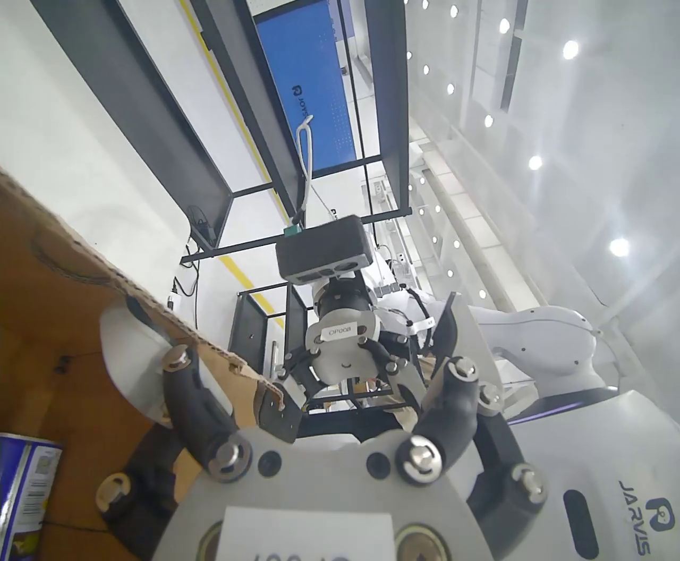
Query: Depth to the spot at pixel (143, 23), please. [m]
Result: About 1.432 m.
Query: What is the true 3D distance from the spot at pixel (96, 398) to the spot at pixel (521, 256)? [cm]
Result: Straight line: 575.5 cm.
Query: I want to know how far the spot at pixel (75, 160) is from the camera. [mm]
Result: About 301 mm from the camera.
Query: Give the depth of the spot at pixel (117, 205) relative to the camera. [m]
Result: About 0.359 m.
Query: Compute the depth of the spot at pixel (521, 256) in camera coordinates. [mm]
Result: It's roughly 4507 mm from the lens.
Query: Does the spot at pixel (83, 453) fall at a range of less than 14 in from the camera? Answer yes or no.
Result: yes
